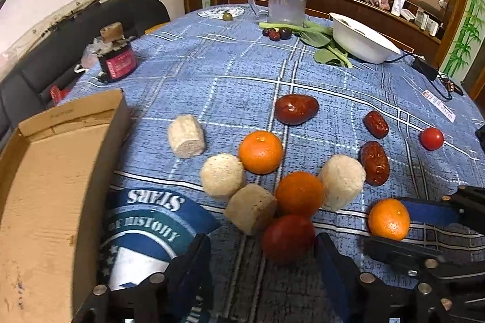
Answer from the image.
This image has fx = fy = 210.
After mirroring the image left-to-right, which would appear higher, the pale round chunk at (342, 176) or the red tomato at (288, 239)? The pale round chunk
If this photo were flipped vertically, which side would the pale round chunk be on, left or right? Right
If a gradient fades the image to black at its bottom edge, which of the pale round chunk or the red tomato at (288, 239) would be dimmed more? The red tomato
